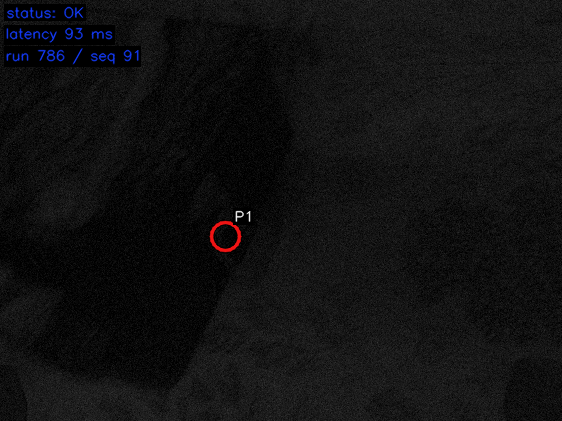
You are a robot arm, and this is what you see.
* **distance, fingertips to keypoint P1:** 138 millimetres
